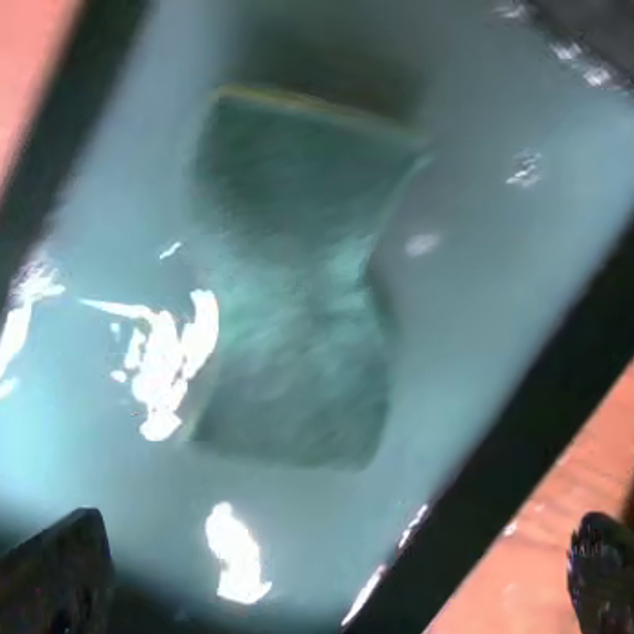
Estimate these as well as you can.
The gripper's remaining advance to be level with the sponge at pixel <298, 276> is 10 cm.
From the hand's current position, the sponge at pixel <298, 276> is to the left.
